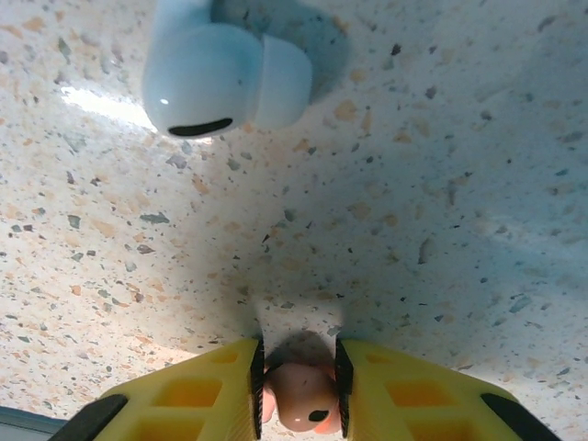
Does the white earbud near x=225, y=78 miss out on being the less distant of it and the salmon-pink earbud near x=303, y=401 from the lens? No.
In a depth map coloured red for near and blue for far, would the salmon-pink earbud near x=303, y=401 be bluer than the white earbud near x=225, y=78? Yes.
